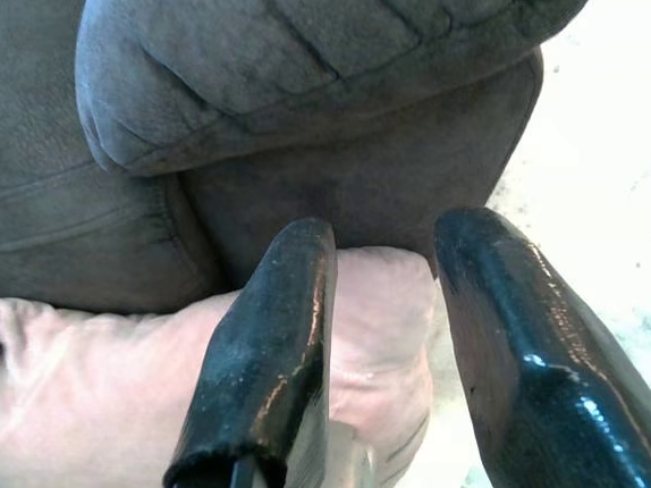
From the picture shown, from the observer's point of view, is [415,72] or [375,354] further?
[375,354]

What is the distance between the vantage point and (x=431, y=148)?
10.77 inches

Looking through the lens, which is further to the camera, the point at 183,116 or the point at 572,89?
the point at 572,89

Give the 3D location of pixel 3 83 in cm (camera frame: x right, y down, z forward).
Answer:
(-21.1, -10.5, 29.2)

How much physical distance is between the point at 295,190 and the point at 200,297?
0.14 metres

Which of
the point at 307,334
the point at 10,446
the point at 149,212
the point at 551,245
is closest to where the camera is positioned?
the point at 307,334

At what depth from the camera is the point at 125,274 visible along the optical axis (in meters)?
0.34

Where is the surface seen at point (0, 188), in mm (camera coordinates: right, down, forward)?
(-211, -36, 291)

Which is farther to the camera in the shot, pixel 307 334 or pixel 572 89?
pixel 572 89

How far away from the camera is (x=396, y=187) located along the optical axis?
0.31 m

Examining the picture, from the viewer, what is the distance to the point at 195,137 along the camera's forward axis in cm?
20.8

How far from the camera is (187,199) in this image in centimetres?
32.1

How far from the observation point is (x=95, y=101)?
21.2 cm

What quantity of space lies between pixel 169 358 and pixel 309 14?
0.28 m

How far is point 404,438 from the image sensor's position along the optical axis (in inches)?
16.70

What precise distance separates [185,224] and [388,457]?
11.11 inches

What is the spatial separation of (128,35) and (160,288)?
0.22 m

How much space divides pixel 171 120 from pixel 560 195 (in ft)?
2.30

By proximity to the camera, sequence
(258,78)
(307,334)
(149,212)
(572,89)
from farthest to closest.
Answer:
1. (572,89)
2. (149,212)
3. (258,78)
4. (307,334)

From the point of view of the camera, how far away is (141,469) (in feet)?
1.14

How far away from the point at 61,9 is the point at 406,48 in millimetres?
273

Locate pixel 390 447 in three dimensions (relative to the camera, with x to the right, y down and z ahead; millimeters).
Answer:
(59, 185, 417)

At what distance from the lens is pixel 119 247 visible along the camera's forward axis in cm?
31.2
